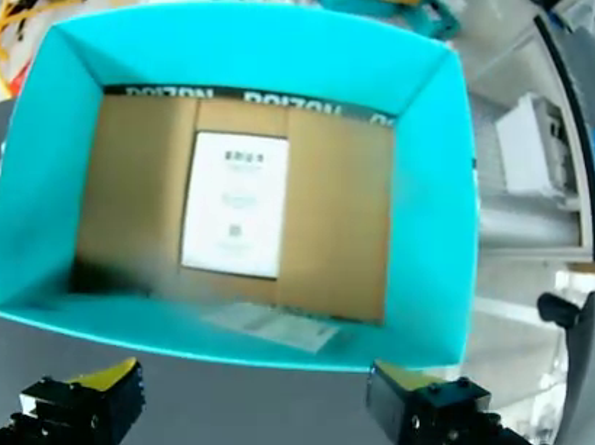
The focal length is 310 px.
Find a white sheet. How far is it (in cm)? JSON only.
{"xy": [238, 202], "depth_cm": 34.3}
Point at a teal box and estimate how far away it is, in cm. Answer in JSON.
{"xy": [446, 234], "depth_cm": 23.5}
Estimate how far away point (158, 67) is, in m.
0.282
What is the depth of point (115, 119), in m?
0.336
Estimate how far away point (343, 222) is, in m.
0.342
